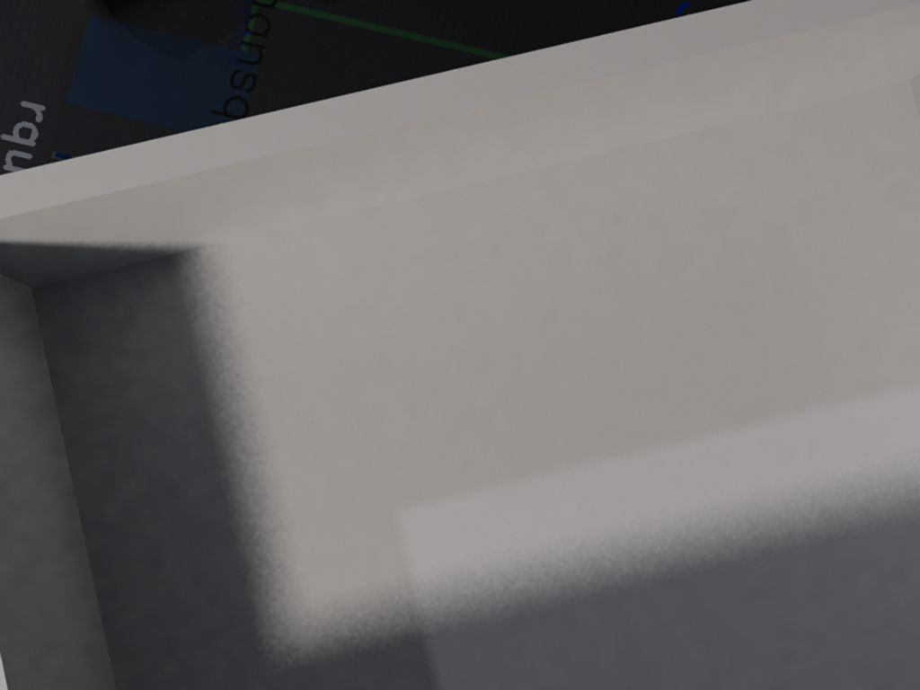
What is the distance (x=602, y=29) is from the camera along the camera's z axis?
31.9cm

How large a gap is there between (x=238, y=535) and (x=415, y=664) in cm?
4.9

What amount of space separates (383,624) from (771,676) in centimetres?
8.7

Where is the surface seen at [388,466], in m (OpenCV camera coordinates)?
(-0.016, 0.028, 0.307)

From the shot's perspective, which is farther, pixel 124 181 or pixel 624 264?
pixel 624 264

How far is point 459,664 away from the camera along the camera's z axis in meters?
0.30

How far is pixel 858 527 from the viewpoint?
306 mm

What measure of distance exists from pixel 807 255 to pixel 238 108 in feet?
0.45

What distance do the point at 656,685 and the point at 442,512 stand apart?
0.06 m

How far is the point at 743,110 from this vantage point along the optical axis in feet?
0.99

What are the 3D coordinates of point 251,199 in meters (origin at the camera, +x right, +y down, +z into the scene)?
(-0.043, -0.030, 0.276)

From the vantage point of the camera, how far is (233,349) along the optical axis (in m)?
0.31

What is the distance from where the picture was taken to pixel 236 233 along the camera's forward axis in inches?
12.00

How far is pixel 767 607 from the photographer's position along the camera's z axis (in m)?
0.30

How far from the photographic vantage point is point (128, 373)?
308 millimetres

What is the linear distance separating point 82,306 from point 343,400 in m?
0.06

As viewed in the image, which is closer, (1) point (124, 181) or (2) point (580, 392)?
(1) point (124, 181)

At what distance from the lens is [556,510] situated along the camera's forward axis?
12.04 inches

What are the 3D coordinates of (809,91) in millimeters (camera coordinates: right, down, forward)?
(77, -56, 300)

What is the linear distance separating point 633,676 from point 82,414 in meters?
0.14
